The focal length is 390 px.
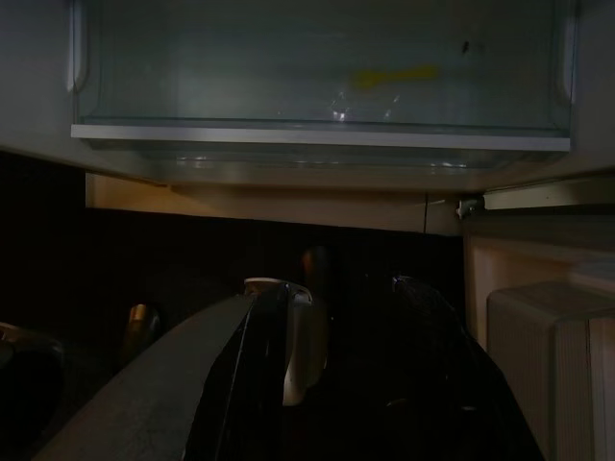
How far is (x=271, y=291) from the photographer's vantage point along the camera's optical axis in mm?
102

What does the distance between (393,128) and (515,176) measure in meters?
0.190

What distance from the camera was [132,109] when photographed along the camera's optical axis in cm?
38.2

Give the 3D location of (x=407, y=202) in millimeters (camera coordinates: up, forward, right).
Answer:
(42, 676, 173)

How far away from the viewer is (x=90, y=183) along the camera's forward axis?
0.686 m

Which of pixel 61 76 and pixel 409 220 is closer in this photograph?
pixel 61 76

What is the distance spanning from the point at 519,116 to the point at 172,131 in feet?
1.063

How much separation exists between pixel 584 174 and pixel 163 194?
612 mm

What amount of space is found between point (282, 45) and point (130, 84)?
158 mm

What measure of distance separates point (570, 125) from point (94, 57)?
0.442 metres

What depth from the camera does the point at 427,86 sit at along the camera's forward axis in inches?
15.11

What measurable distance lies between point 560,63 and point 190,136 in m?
0.336

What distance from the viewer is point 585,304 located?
9.47 inches

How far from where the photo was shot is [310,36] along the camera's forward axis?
1.275 ft

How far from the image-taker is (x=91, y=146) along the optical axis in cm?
39.4

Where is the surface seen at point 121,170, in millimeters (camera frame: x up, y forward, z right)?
(68, 474, -229)

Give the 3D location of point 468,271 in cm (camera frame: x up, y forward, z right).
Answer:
(-6.8, 58.6, 24.1)

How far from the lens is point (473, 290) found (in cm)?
55.7

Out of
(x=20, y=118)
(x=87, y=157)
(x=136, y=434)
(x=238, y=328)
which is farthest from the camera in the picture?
(x=87, y=157)

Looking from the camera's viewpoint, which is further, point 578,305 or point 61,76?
point 61,76

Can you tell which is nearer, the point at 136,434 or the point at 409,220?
the point at 136,434

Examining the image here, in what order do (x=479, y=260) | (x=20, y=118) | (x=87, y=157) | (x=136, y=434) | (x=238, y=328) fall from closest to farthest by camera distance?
(x=238, y=328), (x=136, y=434), (x=20, y=118), (x=87, y=157), (x=479, y=260)

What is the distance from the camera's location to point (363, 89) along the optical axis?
38.8 centimetres
